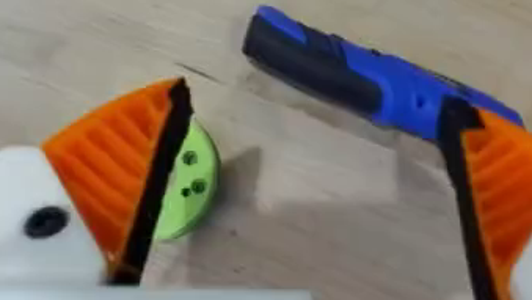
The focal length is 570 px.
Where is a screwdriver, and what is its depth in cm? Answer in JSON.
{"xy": [375, 82], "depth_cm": 37.1}
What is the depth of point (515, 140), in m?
0.17
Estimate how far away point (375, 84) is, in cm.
37.0
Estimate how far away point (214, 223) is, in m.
0.38
